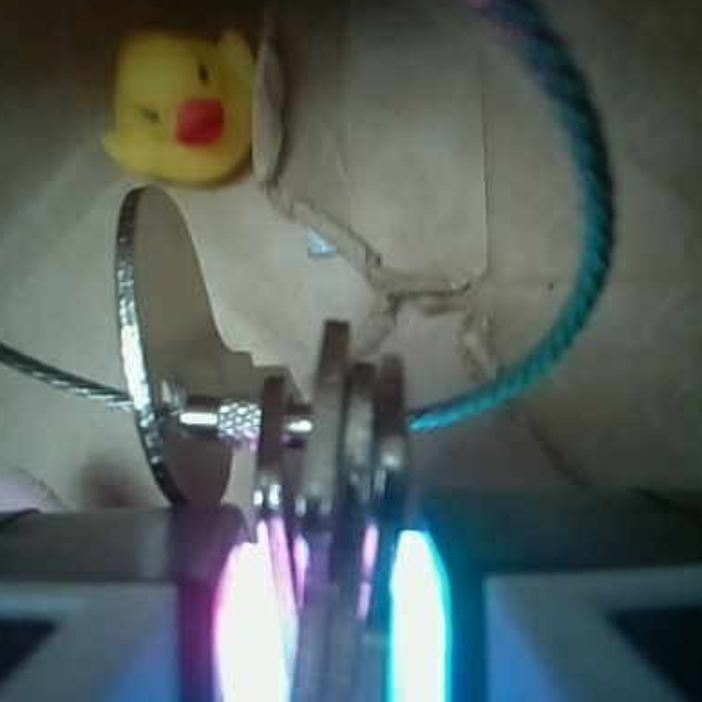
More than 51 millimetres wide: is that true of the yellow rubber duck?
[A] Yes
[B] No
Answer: B
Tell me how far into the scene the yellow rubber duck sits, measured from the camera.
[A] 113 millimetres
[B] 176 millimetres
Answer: A
